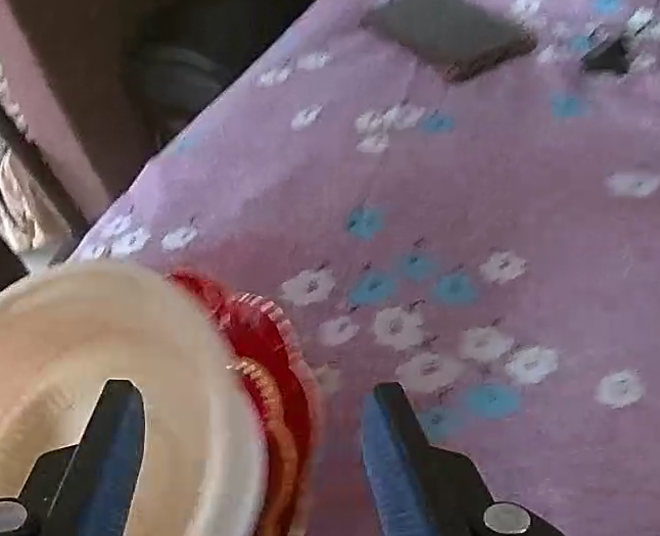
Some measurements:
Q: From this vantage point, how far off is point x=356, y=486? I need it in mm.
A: 238 mm
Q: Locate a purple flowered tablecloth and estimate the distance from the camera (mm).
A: x=617, y=397, 233 mm
